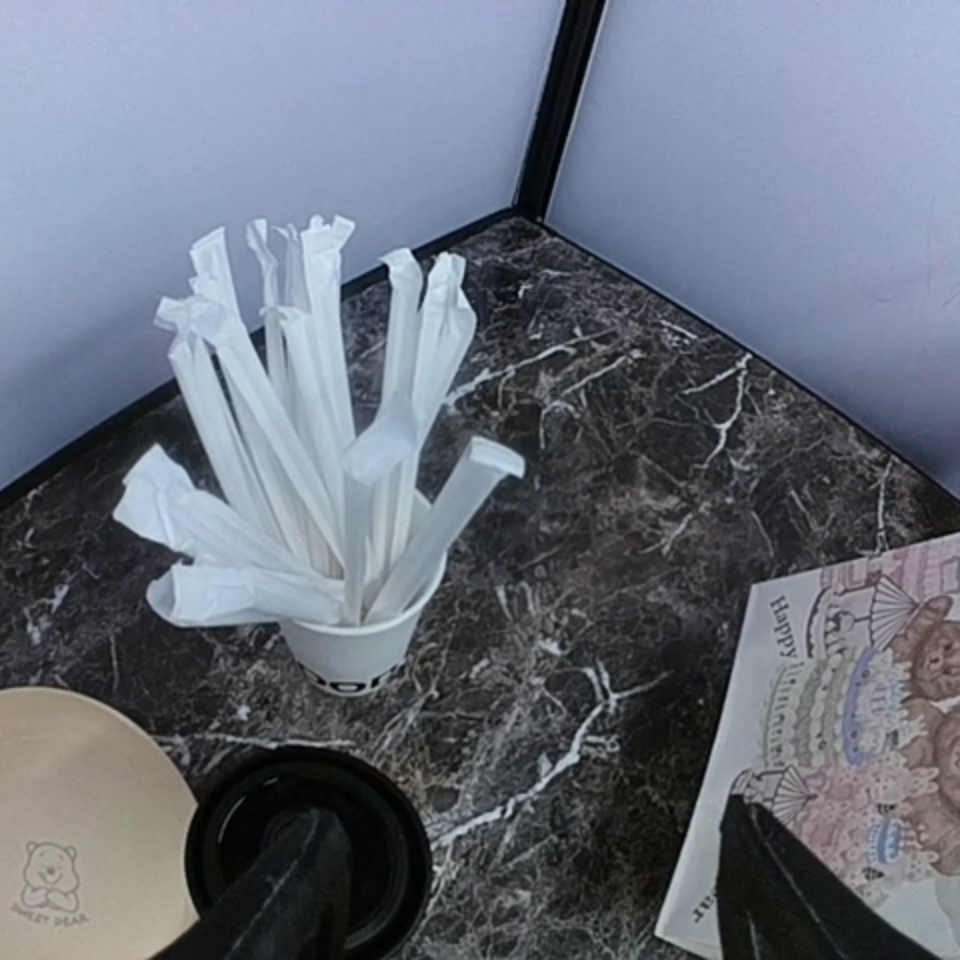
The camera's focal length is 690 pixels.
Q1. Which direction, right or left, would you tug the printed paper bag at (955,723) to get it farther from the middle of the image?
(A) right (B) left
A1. A

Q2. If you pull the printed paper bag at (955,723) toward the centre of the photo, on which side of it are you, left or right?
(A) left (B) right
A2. A

